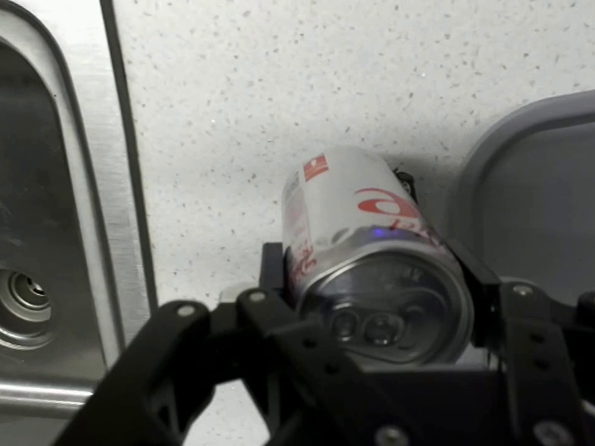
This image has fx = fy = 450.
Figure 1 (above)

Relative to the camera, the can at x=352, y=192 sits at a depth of 16.7 centimeters.
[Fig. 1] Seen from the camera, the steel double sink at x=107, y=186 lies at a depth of 29.0 centimeters.
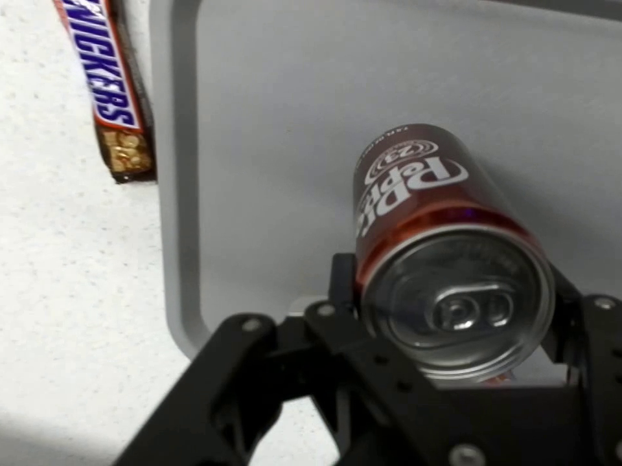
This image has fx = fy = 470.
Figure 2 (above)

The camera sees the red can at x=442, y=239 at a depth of 12.9 centimeters.
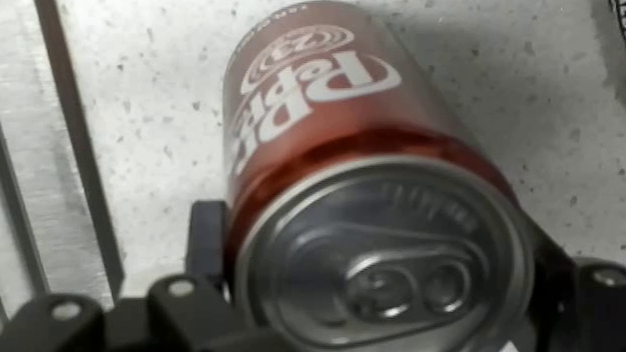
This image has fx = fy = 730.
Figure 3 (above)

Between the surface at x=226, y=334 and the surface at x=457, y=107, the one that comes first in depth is the surface at x=226, y=334.
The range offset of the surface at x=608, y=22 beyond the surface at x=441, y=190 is 9.9 centimeters.
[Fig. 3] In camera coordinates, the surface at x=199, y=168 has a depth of 24.5 centimeters.
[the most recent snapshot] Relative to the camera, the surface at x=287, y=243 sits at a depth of 13.6 centimeters.
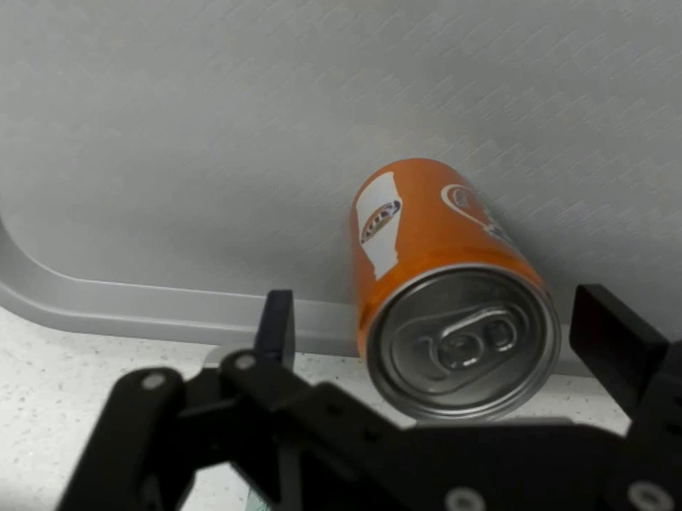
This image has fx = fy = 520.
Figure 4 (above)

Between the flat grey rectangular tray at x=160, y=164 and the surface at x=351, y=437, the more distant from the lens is the flat grey rectangular tray at x=160, y=164.
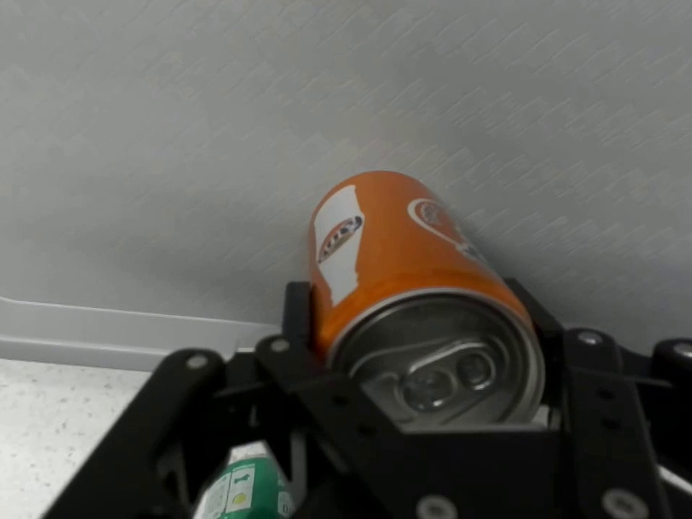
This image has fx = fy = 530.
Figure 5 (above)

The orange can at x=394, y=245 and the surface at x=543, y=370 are 5.0 centimeters apart.
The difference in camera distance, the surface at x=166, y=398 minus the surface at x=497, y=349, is -3.7 centimeters.
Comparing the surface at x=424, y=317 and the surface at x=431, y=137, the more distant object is the surface at x=431, y=137.
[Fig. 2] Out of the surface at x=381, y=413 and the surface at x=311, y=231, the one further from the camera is the surface at x=311, y=231.
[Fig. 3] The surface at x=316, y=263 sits 13.8 centimeters from the camera.
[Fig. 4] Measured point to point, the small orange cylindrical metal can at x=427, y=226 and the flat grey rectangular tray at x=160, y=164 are 12.9 centimeters apart.
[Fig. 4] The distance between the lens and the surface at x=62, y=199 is 23.3 centimeters.
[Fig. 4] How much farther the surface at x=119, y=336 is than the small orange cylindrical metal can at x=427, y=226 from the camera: 10.7 centimeters.
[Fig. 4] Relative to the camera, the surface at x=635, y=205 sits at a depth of 23.7 centimeters.
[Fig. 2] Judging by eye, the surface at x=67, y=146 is 31.4 centimeters from the camera.
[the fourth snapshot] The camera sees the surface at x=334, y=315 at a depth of 25.6 centimeters.
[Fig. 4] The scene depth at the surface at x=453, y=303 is 14.4 centimeters.
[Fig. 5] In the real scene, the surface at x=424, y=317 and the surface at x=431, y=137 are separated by 9.9 centimeters, point to point.
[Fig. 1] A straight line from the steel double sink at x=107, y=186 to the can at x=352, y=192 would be 19.0 centimeters long.
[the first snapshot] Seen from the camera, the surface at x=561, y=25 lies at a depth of 24.2 centimeters.
